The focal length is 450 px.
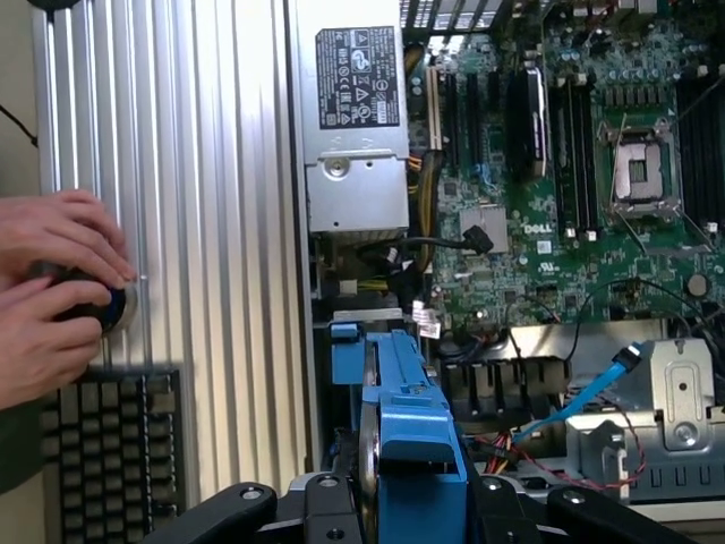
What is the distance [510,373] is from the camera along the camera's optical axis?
353mm

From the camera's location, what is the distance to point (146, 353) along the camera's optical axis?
0.45 m

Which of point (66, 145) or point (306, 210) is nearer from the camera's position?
point (306, 210)

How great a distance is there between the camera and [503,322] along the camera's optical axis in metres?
0.43

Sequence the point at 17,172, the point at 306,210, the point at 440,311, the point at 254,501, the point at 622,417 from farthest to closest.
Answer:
the point at 17,172 → the point at 440,311 → the point at 622,417 → the point at 306,210 → the point at 254,501

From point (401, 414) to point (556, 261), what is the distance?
0.37m

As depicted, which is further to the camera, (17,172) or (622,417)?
(17,172)

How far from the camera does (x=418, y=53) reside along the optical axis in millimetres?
363

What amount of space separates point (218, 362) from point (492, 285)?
28.2cm

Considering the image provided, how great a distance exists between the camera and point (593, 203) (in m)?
0.42

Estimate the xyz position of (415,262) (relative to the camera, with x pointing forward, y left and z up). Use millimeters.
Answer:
(358, -43, 12)

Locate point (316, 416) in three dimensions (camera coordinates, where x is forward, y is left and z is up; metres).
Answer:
(0.274, 0.028, -0.086)

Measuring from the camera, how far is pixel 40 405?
424 mm

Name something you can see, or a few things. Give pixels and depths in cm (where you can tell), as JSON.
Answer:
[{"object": "ribbed aluminium table", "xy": [203, 226], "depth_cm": 45.1}, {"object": "thin blue ribbon cable", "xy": [589, 397]}, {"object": "disk", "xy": [408, 397]}, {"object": "black keyboard", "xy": [114, 442], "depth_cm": 40.9}, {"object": "boxy silver power supply", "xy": [357, 115], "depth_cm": 27.9}, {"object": "green motherboard", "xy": [589, 169], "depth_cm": 42.3}]

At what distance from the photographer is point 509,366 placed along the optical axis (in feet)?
1.16

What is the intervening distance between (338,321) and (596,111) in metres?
0.34

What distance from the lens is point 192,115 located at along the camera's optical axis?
45.2cm

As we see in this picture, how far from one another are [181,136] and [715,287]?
1.808 ft
